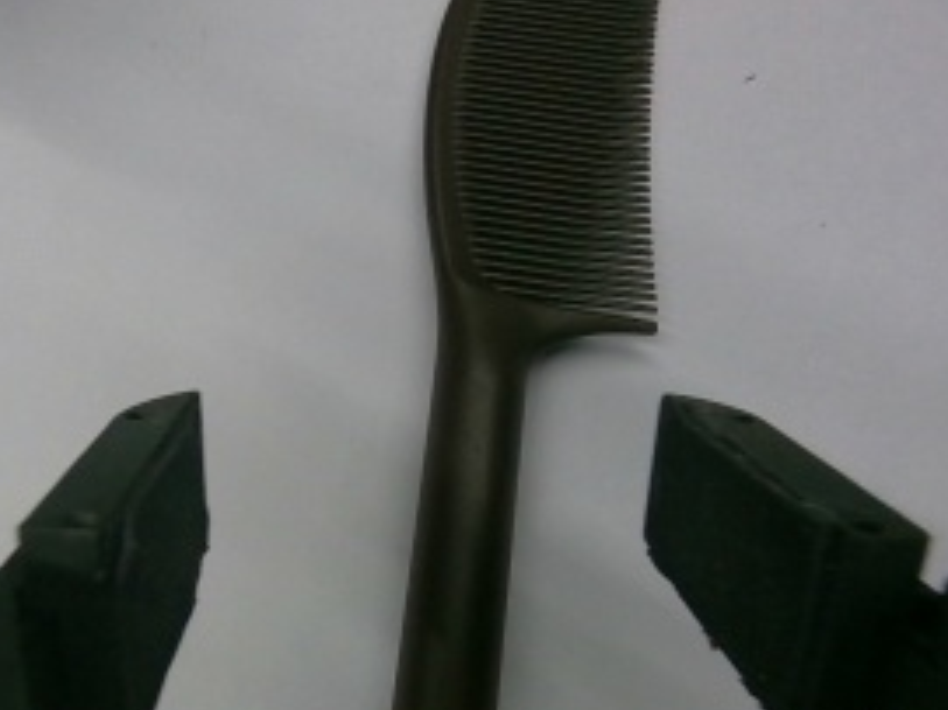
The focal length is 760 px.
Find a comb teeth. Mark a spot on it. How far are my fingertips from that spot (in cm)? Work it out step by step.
Where the fingertips would meet: at (422, 442), depth ~ 11.2 cm
Comb teeth: at (550, 103), depth ~ 17.6 cm
Ahead = object depth - fingertip depth = 17.6 - 11.2 = 6.4 cm
Right of the fingertips ~ 3.5 cm
Down from the fingertips ~ -7.5 cm
Distance = sqrt(ahead**2 + right**2 + down**2) = sqrt(6.4**2 + 3.5**2 + (-7.5)**2) = 10.5 cm
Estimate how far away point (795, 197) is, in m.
0.170
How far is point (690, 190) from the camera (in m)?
0.172
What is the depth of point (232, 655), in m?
0.150
